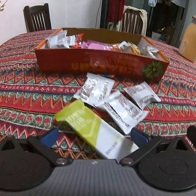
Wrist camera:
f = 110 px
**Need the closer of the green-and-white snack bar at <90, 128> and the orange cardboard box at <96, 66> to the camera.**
green-and-white snack bar

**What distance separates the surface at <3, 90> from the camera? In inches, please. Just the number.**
8.3

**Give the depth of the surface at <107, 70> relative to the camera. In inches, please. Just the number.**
10.2

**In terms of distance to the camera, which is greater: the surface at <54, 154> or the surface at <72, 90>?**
surface at <72, 90>

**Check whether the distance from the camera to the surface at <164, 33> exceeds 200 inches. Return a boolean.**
False

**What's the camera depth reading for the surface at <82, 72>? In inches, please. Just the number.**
10.4

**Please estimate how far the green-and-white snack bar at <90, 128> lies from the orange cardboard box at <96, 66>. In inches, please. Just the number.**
6.0

